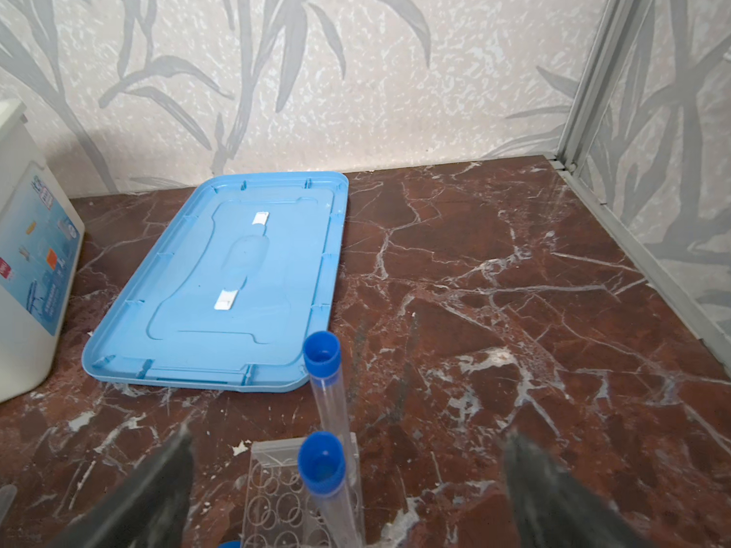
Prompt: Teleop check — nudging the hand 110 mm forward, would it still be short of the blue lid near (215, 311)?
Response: yes

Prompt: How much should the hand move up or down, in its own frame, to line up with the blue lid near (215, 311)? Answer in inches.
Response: In gripper coordinates, the vertical correction needed to align with the blue lid near (215, 311) is 4.9 in down.

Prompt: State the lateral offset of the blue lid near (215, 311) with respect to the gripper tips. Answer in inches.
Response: The side offset from the fingertips to the blue lid near (215, 311) works out to 5.5 in left.

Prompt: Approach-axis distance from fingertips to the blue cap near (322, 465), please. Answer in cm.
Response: Looking down the gripper's axis, the fingertips are behind the blue cap near (322, 465) by 0.8 cm.

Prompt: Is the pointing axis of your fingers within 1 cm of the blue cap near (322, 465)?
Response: no

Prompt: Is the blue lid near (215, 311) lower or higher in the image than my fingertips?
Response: The blue lid near (215, 311) is higher in the image.

